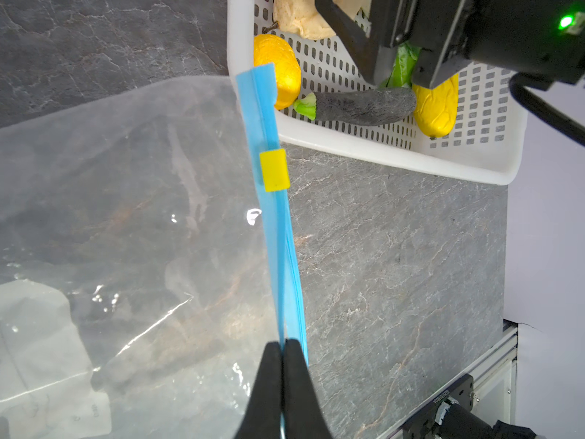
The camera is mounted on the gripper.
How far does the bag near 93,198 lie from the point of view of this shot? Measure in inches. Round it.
7 in
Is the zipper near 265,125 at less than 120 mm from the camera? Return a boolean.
true
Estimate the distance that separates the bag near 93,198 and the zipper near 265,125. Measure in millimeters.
167 mm
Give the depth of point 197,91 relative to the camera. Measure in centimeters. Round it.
21 cm
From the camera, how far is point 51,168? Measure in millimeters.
162 mm
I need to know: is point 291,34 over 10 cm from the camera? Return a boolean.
true
